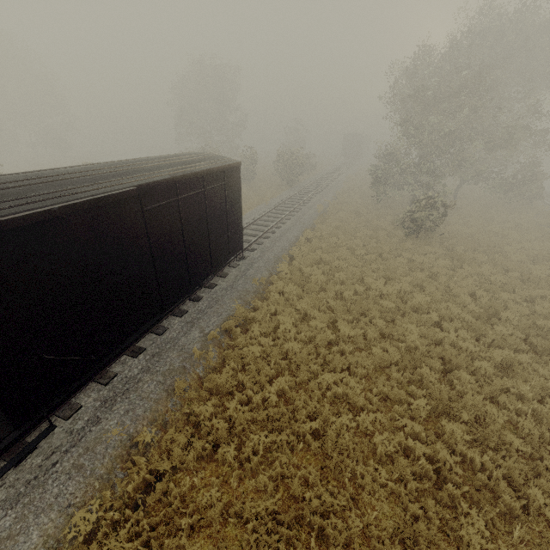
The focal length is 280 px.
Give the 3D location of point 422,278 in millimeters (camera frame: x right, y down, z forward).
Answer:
(6980, 183, 13023)

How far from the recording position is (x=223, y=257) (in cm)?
1090

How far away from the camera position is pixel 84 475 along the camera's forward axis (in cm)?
551

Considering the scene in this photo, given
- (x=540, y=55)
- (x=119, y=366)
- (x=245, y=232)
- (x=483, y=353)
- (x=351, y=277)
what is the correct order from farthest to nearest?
(x=540, y=55) > (x=245, y=232) > (x=351, y=277) > (x=483, y=353) > (x=119, y=366)

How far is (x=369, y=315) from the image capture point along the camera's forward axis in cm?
1062

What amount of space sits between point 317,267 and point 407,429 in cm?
895

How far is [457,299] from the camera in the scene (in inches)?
455

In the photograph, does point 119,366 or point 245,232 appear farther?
point 245,232

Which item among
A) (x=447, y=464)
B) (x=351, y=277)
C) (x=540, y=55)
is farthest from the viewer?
(x=540, y=55)

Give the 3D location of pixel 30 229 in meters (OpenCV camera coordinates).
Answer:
(-3.98, -0.75, 4.48)

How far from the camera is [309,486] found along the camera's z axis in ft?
19.3

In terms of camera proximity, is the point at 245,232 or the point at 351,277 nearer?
the point at 351,277

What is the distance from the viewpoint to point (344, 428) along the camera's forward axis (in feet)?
22.0

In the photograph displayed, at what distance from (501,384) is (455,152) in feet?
64.3

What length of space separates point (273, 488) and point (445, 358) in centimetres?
638

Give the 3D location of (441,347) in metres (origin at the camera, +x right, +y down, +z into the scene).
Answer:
(5.36, 2.34, 8.87)

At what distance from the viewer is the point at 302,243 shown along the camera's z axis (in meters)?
16.4

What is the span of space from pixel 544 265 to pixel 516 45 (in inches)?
642

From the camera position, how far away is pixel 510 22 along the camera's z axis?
18.8 m

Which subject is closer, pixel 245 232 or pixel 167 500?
pixel 167 500
